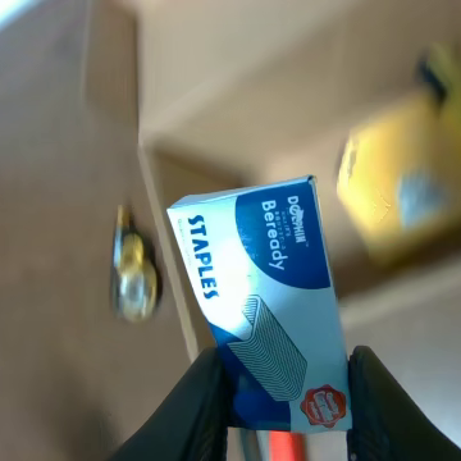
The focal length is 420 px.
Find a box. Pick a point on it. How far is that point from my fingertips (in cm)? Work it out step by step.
Where the fingertips would meet: pixel (282, 381), depth ≈ 9.5 cm
Box: pixel (245, 229), depth ≈ 8.0 cm
Ahead = object depth − fingertip depth = 8.0 − 9.5 = -1.5 cm
Right of the fingertips ≈ -0.7 cm
Down from the fingertips ≈ -3.5 cm
Total distance = √(ahead² + right² + down²) = √((-1.5)² + (-0.7)² + (-3.5)²) = 3.9 cm
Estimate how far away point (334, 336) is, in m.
0.082
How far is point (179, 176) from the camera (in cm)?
25.8
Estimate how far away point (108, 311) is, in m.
0.368
